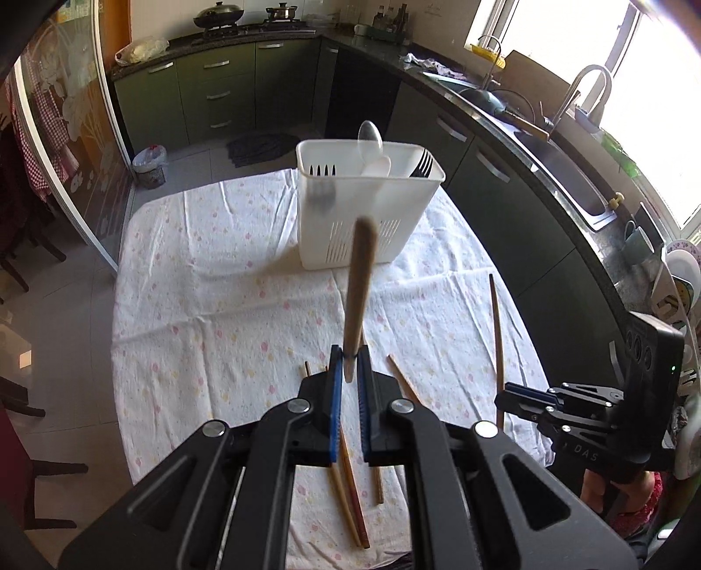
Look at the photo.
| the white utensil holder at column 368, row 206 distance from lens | 26.1 centimetres |
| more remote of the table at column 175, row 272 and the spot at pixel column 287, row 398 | The table at column 175, row 272 |
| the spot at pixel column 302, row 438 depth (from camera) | 7.0 centimetres |
